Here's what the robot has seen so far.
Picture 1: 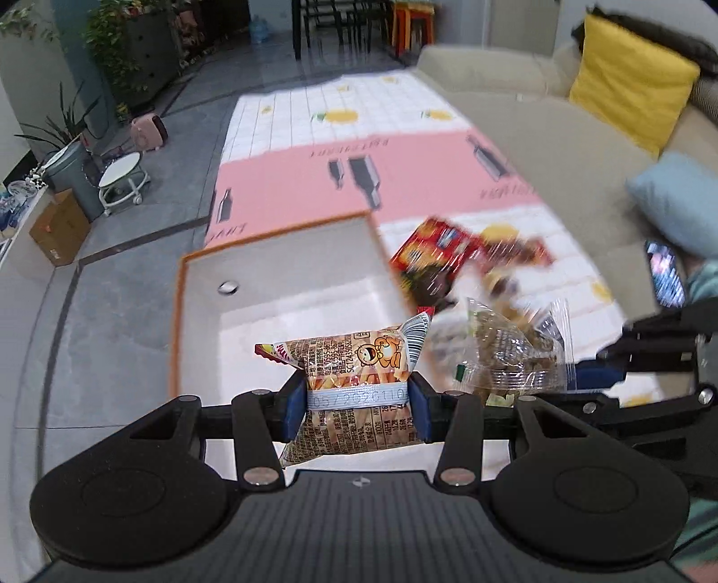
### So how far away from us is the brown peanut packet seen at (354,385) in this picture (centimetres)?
Approximately 13.6cm.

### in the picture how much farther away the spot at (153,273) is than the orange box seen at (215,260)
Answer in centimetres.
69.2cm.

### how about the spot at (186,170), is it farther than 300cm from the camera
nope

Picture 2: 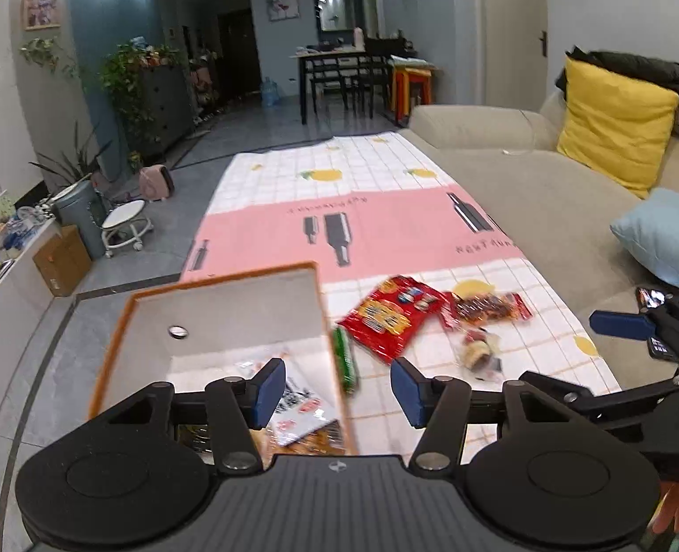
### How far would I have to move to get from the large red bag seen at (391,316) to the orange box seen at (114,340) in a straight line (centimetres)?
That's roughly 30.9cm.

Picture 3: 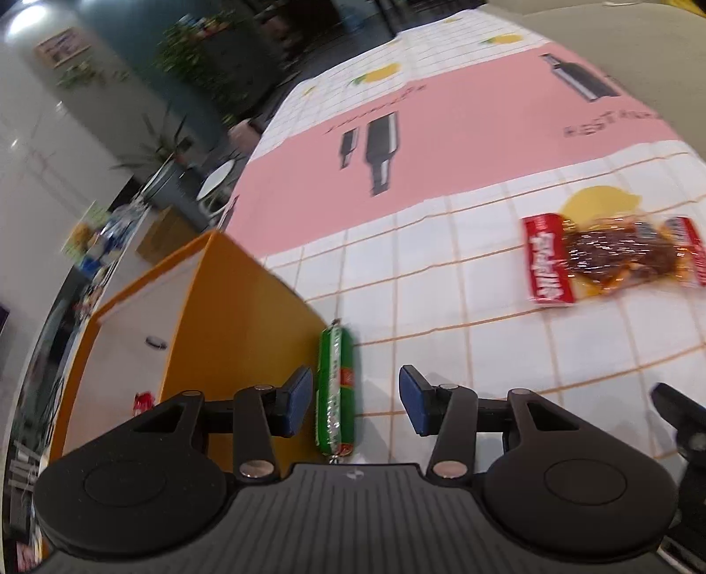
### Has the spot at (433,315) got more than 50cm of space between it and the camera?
nope

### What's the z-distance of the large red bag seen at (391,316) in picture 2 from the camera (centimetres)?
Somewhere near 39.0cm.

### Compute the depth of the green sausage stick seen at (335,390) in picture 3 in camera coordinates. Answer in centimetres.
Roughly 18.8cm.

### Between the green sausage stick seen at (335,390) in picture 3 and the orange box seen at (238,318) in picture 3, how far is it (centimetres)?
Looks like 7.1cm.

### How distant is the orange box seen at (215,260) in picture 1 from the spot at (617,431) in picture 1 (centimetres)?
It's about 37.9cm.

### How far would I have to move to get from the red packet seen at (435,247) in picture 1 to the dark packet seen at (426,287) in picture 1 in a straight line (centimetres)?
7.2cm

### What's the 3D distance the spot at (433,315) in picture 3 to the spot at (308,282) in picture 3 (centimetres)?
About 12.4cm apart.

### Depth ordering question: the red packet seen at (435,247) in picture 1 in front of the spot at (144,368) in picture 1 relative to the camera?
yep

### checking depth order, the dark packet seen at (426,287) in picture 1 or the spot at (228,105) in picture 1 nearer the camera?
Closer: the dark packet seen at (426,287) in picture 1

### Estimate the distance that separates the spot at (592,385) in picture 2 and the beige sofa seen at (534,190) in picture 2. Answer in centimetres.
approx 55.6cm

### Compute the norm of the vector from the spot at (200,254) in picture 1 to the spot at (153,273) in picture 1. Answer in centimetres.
About 90.7cm apart.

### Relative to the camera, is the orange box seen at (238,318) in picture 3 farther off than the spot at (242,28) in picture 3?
nope

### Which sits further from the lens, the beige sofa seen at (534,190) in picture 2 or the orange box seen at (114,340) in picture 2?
The beige sofa sits farther back.

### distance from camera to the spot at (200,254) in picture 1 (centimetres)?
33.4cm, roughly.

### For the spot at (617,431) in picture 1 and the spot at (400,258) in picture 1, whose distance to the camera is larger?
Probably the spot at (400,258) in picture 1.

